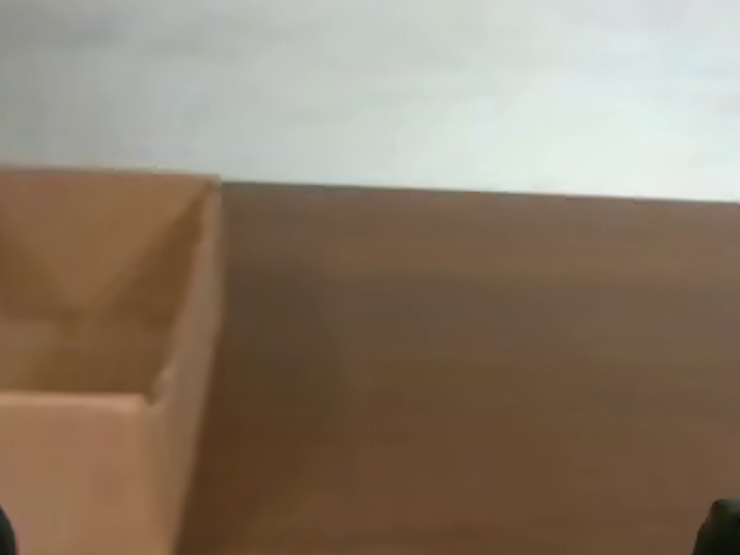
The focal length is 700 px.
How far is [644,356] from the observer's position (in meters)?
0.450

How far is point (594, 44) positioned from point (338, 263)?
0.294 metres

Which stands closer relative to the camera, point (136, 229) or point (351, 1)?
point (136, 229)

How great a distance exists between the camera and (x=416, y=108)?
61.0cm

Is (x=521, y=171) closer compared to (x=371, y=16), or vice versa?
(x=371, y=16)

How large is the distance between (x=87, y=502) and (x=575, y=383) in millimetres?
283

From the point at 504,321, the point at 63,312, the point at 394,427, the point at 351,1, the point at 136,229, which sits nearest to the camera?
the point at 394,427

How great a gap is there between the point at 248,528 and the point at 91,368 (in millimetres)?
145

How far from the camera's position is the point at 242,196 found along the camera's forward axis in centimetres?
59.8

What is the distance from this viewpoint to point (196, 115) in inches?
23.51

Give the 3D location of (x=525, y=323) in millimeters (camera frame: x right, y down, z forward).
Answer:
(104, 31, 470)

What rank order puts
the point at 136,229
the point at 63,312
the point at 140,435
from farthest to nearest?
the point at 63,312
the point at 136,229
the point at 140,435

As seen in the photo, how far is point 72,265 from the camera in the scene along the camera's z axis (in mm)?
415

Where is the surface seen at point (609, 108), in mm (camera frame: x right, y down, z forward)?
(213, -150, 623)

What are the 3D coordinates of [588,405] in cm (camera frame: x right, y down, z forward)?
(12.6, 7.4, 40.4)

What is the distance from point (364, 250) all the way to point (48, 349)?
0.234 m

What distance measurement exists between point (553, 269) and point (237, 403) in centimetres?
27.5

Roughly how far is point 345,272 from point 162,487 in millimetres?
268

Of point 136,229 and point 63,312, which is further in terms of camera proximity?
point 63,312

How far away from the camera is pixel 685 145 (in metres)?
0.647

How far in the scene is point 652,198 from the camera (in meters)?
0.667

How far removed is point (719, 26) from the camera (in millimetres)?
595

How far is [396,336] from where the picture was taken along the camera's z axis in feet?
1.461
